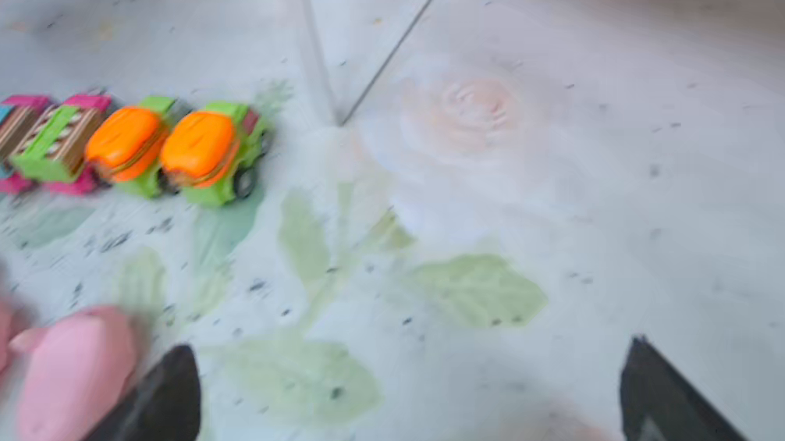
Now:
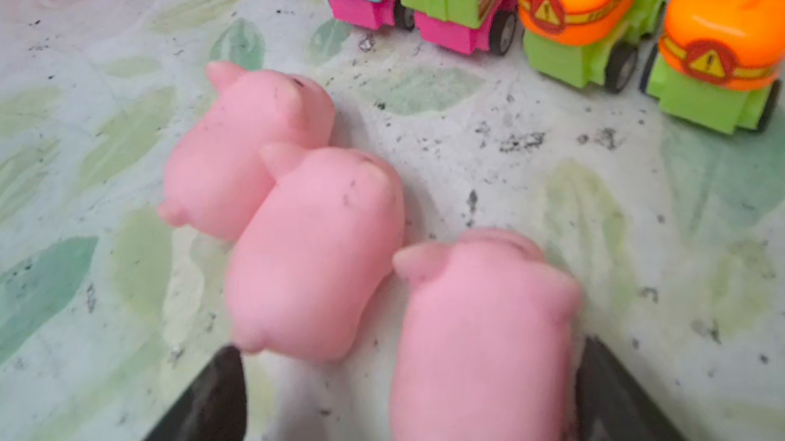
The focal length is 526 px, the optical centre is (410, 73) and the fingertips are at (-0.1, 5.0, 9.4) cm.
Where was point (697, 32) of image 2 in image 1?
[173, 163]
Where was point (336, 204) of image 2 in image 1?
out of view
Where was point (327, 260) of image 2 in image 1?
out of view
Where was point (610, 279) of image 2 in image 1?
[151, 308]
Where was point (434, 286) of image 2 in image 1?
[37, 350]
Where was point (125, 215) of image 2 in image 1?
out of view
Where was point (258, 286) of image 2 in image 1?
out of view
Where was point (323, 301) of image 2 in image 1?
out of view
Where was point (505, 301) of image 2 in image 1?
[78, 343]
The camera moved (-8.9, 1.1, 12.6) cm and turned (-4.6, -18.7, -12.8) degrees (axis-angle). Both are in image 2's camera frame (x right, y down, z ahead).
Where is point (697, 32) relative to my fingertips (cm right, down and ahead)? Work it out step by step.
In image 1: (173, 163)
Lens distortion: small
With the camera's turn undone = (173, 163) rotated by (4.6, 18.7, 12.8) degrees = (351, 83)
Disparity in x = 351 - 697 = -346 px
Pixels from centre = 351 - 410 = -59 px
Depth = (focal length * move right - pixels from centre * move ahead) / disparity = (526 * (-8.9) - (-59) * 12.6) / (-346) = (-4681.4 - (-743.4)) / (-346) = -3938 / (-346) = 11.4 cm
Right of the camera = (x - centre x) * depth / focal length = (697 - 410) * 11.4 / 526 = 6.2 cm
Down from the camera = (y - centre y) * depth / focal length = (32 - 73) * 11.4 / 526 = -0.9 cm
Offset = (right, down, depth) - fingertips = (6.2, -0.9, 11.4) - (-0.1, 5.0, 9.4) = (6.3, -5.9, 2.0) cm
Would the fingertips close on that exact spot? no
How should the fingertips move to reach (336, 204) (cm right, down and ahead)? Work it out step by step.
In image 1: out of view, so can't triangulate
Depth by eye ~ 10.7 cm
Right of the camera ~ -1.5 cm
Down from the camera ~ 2.5 cm
Offset = (right, down, depth) - fingertips = (-1.5, 2.5, 10.7) - (-0.1, 5.0, 9.4) = (-1.4, -2.5, 1.3) cm
Would the fingertips close on that exact spot? no
